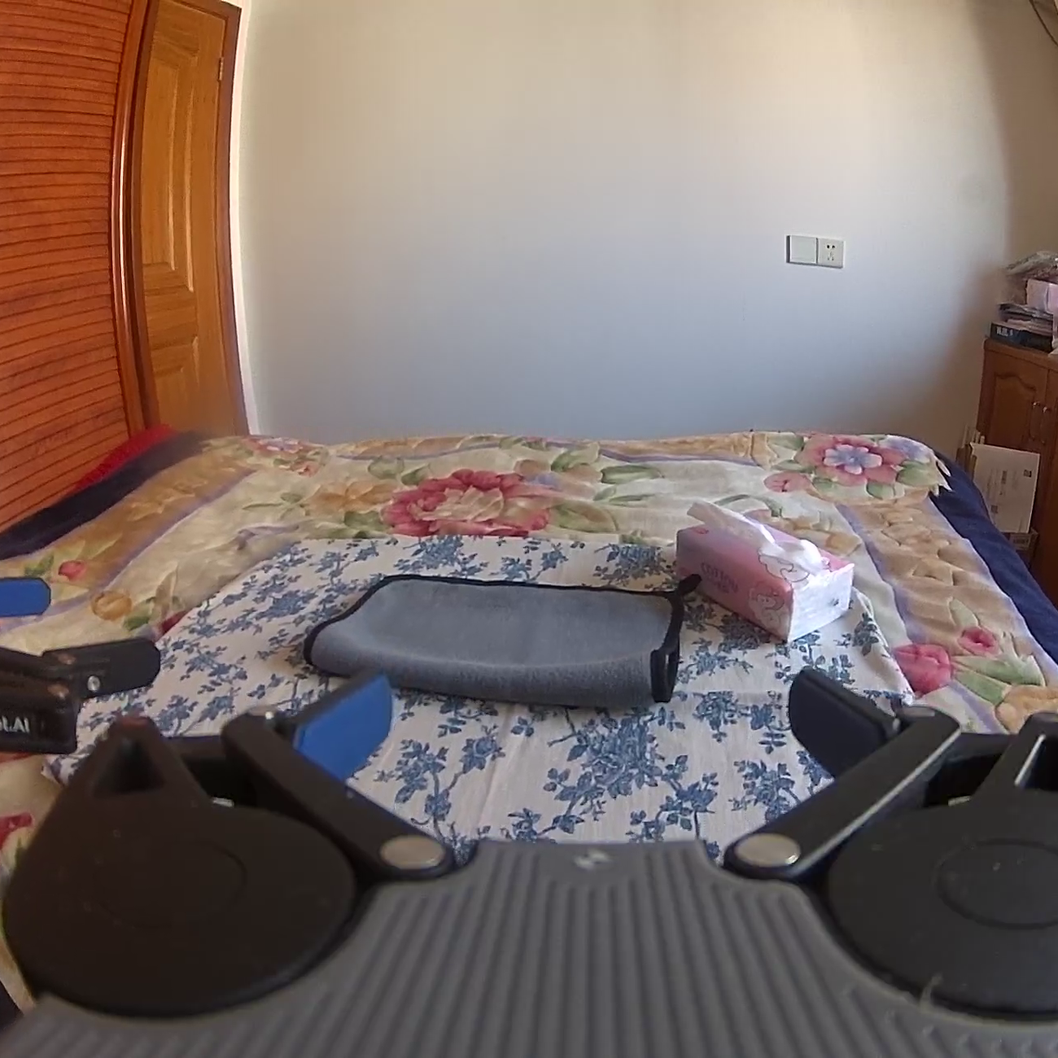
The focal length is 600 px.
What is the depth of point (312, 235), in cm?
171.2
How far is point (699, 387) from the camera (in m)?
1.770
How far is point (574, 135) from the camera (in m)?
1.509
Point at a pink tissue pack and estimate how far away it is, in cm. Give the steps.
Position in the image: (759, 570)
Endpoints: (740, 615), (781, 532)
Span in the image = √((781 - 740)² + (615 - 532)²) = 93 px
Actual span ≈ 8.5 cm
Depth = focal length × actual span / span in the image = 600 × 8.5 / 93 = 54.8 cm
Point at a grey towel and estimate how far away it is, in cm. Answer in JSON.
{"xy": [501, 640], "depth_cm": 50.3}
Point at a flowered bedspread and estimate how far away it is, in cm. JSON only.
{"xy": [714, 762], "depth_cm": 37.2}
